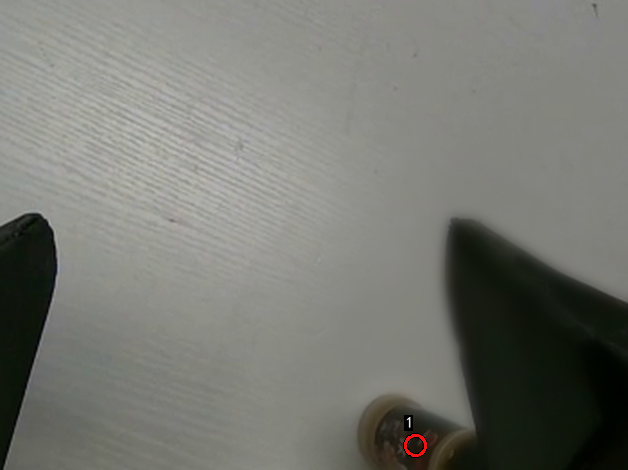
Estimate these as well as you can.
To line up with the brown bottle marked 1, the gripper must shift right.
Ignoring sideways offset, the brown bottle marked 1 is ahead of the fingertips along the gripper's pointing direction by 2 cm.
